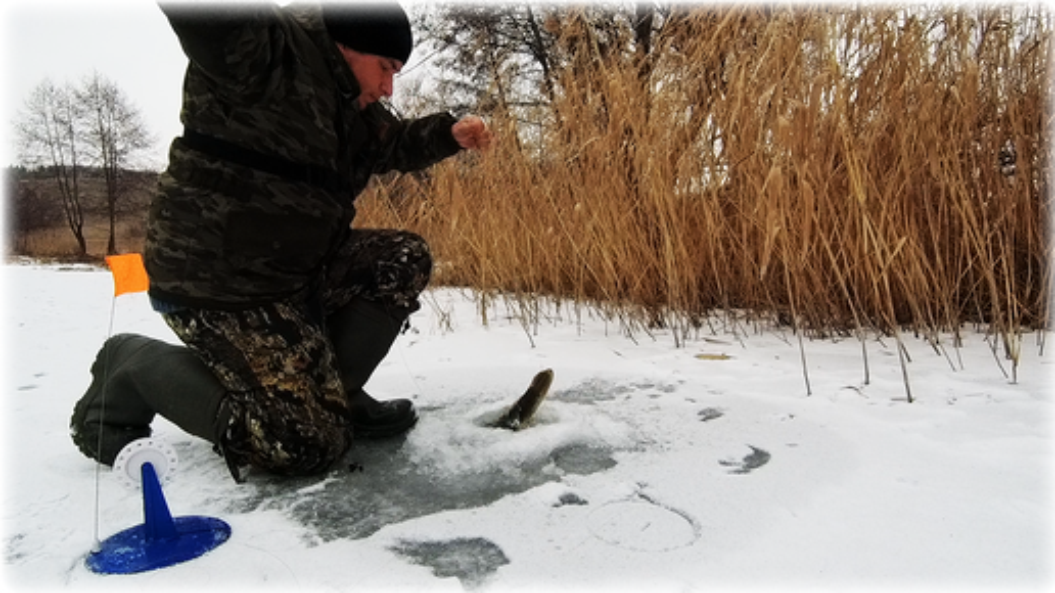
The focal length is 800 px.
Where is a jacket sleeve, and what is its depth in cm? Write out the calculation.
Location: (409, 140)
Edges: (375, 135), (461, 148)
Span in pixels = √((461 - 375)² + (148 - 135)²) = 87 px
Physical span ≈ 24.6 cm
Depth = focal length × physical span / span in pixels = 800 × 24.6 / 87 = 226.2 cm
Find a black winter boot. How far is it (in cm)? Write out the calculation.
Location: (144, 395)
Edges: (74, 414), (215, 379)
Span in pixels = √((215 - 74)² + (414 - 379)²) = 145 px
Physical span ≈ 33.8 cm
Depth = focal length × physical span / span in pixels = 800 × 33.8 / 145 = 186.5 cm
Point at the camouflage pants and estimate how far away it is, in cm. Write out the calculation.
Location: (299, 354)
Edges: (221, 448), (401, 232)
Span in pixels = √((401 - 221)² + (448 - 232)²) = 281 px
Physical span ≈ 63.3 cm
Depth = focal length × physical span / span in pixels = 800 × 63.3 / 281 = 180.2 cm
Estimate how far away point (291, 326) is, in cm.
182.5
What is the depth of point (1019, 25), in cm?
255.8
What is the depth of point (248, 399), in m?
1.788
